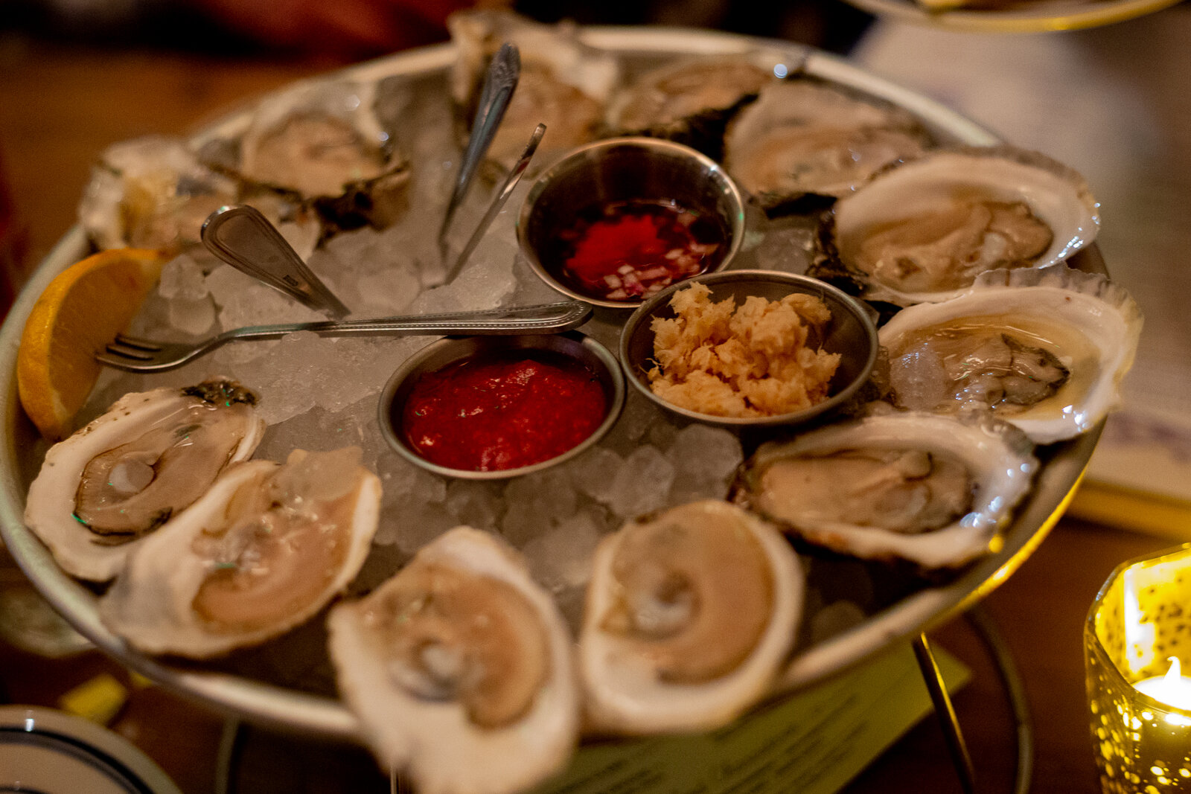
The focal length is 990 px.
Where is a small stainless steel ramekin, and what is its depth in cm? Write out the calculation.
Location: (770, 287)
Opposite edges: (622, 335), (877, 341)
Size in pixels = √((877 − 622)² + (341 − 335)²) = 255 px
Real size ≈ 6.9 cm
Distance from the camera = focal length × real size / size in pixels = 990 × 6.9 / 255 = 26.8 cm
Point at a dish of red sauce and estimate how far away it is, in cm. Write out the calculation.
Location: (502, 410)
Opposite edges: (402, 424), (604, 398)
Size in pixels = √((604 − 402)² + (424 − 398)²) = 204 px
Real size ≈ 5.5 cm
Distance from the camera = focal length × real size / size in pixels = 990 × 5.5 / 204 = 26.7 cm
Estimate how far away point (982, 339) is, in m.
0.271
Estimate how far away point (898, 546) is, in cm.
21.8
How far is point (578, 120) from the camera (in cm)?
35.8
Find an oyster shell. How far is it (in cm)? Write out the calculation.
Location: (895, 486)
Opposite edges: (732, 488), (1030, 484)
Size in pixels = √((1030 − 732)² + (488 − 484)²) = 298 px
Real size ≈ 7.1 cm
Distance from the camera = focal length × real size / size in pixels = 990 × 7.1 / 298 = 23.6 cm
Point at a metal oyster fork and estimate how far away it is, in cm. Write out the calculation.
Location: (381, 325)
Opposite edges: (95, 353), (589, 311)
Size in pixels = √((589 − 95)² + (353 − 311)²) = 496 px
Real size ≈ 14.0 cm
Distance from the camera = focal length × real size / size in pixels = 990 × 14.0 / 496 = 27.9 cm
